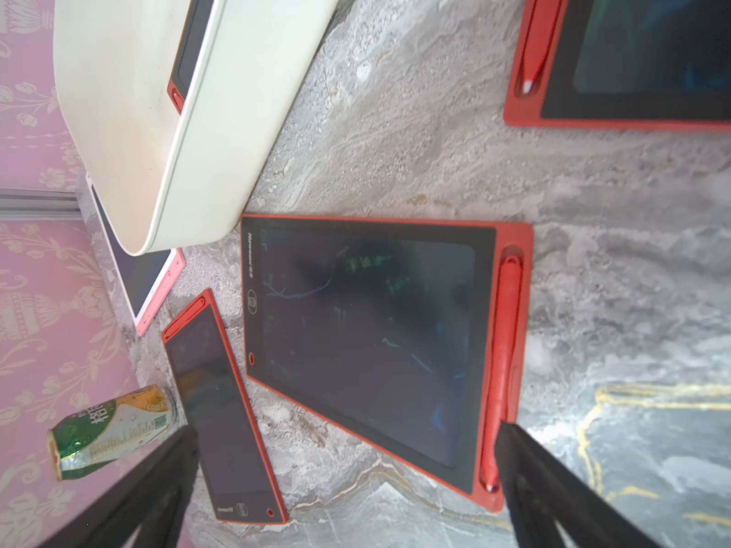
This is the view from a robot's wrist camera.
Quick one: point (241,114) nearer the lens than point (616,267)? Return a boolean.
Answer:
False
Which is the far one, point (86,360) or point (514,27)?
Answer:
Point (86,360).
Say which is nearer to the lens: point (77,333) or point (589,308).
Answer:
Point (589,308).
Point (183,212) is how far from point (589,308)?
Answer:
About 24.3 centimeters.
Range to point (183,212)?
Answer:
About 20.9 centimeters.
